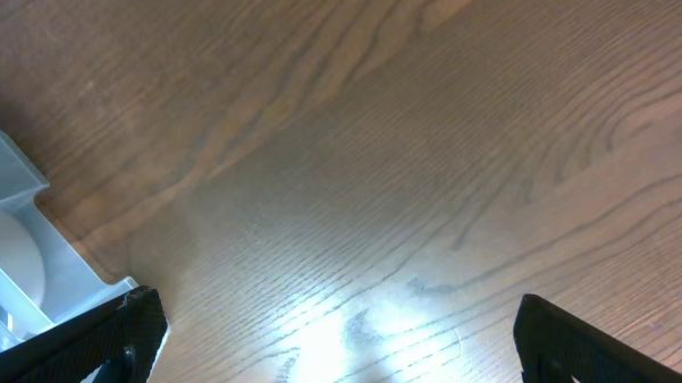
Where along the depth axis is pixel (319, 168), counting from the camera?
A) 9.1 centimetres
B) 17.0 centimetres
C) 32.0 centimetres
C)
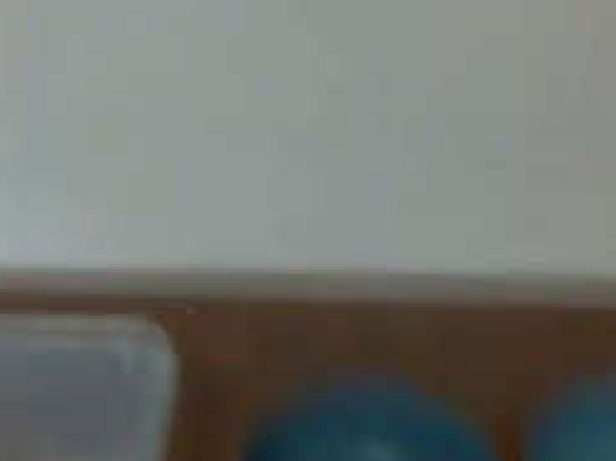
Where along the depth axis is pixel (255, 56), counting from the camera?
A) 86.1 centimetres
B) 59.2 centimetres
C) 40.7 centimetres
B)
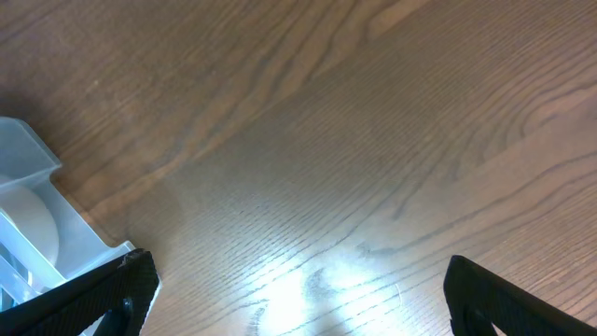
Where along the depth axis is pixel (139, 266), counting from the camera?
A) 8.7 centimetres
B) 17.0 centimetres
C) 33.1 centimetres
A)
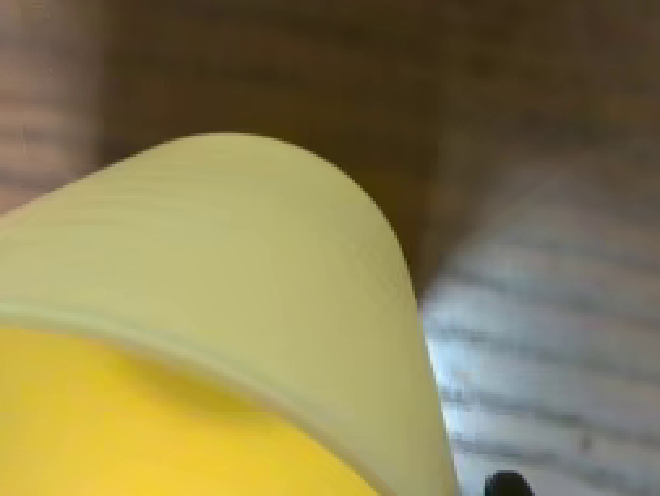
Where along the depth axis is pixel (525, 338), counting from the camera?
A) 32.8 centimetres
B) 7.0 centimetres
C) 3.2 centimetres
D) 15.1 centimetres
D)
